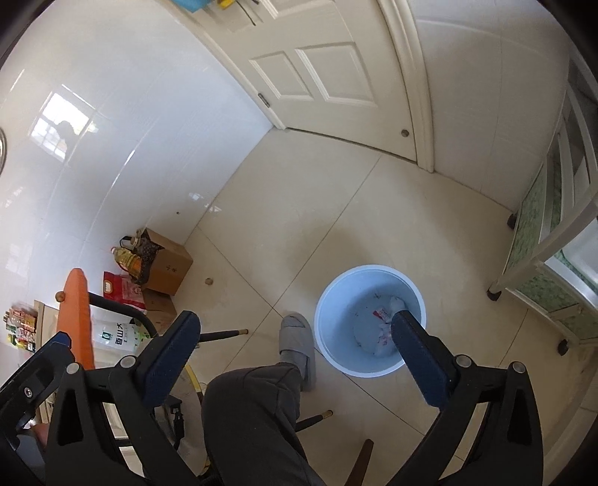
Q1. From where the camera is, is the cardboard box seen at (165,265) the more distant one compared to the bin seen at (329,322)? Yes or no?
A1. yes

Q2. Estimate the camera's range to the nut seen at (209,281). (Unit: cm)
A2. 100.2 centimeters

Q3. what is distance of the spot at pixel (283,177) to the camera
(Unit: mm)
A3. 1009 millimeters

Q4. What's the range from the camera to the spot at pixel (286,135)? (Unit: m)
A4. 1.114 meters

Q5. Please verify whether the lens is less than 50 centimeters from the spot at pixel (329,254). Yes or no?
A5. no

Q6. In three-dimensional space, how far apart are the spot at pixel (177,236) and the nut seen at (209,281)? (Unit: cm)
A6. 36.4 centimeters

